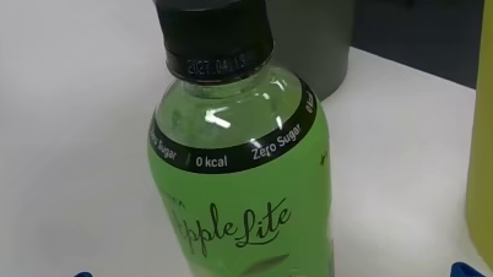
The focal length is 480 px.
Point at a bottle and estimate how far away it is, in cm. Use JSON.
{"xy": [242, 199], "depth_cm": 14.4}
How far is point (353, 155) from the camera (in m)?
0.370
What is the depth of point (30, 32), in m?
0.577
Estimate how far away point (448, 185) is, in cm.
33.7
